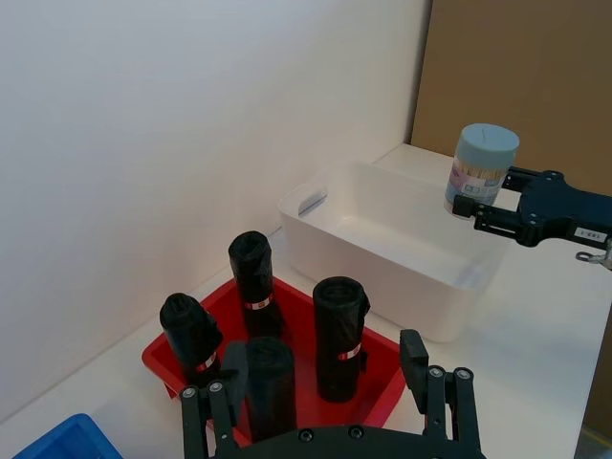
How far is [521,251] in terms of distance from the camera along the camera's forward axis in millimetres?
630

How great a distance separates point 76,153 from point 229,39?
8.82 inches

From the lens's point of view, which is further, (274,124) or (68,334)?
(274,124)

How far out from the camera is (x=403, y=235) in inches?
25.63

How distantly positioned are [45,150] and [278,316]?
0.988 ft

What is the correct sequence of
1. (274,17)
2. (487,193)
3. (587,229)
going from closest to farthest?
1. (587,229)
2. (487,193)
3. (274,17)

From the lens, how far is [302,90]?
1.972 ft

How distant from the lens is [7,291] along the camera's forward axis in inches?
14.51

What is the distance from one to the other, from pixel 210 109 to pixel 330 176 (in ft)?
0.778

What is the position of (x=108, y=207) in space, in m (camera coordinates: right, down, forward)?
(-0.223, -0.019, 0.419)

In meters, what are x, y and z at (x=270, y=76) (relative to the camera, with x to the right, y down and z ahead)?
(-0.054, -0.211, 0.536)

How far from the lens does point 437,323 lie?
45.4 centimetres

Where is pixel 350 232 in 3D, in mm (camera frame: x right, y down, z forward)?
(76, 16, 669)

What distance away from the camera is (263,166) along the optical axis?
0.597m

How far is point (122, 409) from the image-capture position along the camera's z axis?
430 millimetres

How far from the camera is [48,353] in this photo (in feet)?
1.406

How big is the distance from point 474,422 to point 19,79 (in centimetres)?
40.4

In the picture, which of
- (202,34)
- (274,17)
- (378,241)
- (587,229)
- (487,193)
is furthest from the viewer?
(378,241)

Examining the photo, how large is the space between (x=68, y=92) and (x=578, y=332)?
2.156 feet

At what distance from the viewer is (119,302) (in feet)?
1.571

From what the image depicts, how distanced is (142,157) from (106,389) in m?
0.281

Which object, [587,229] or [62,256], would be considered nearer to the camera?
[587,229]
